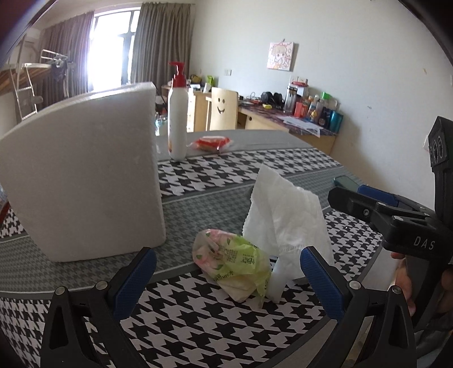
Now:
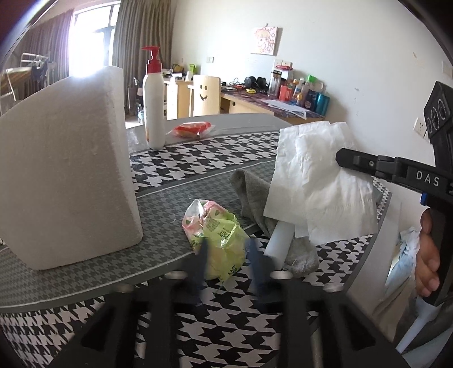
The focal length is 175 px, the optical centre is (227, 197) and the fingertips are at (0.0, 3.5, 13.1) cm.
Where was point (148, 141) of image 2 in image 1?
[170, 152]
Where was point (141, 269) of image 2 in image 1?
[163, 269]
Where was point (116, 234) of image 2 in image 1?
[142, 236]
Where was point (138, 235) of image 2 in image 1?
[162, 238]
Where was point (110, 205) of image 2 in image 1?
[142, 209]
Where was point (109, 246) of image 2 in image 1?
[134, 246]
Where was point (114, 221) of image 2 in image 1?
[143, 224]
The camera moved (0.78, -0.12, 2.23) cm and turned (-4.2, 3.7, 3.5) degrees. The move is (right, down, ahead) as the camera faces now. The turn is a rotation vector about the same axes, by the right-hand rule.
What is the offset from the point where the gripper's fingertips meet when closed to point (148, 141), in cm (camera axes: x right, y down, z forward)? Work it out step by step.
Same point in image 1: (170, 152)
Lens distortion: too large to triangulate
Depth by eye ≈ 29.4 cm
Right of the camera ≈ -15.1 cm
Down from the camera ≈ -10.4 cm
Offset = (right, down, depth) - fingertips = (-15.1, -10.4, 29.4) - (0.0, 3.5, 13.1) = (-15.1, -13.9, 16.3) cm
Would closing now pinch that exact spot? no
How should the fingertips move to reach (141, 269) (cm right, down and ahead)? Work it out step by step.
Same point in image 1: (163, 269)
Lens distortion: too large to triangulate
Depth by eye ≈ 14.0 cm
Right of the camera ≈ -8.1 cm
Down from the camera ≈ 6.9 cm
Offset = (right, down, depth) - fingertips = (-8.1, 6.9, 14.0) - (0.0, 3.5, 13.1) = (-8.1, 3.4, 0.9) cm
Would closing now pinch that exact spot? no
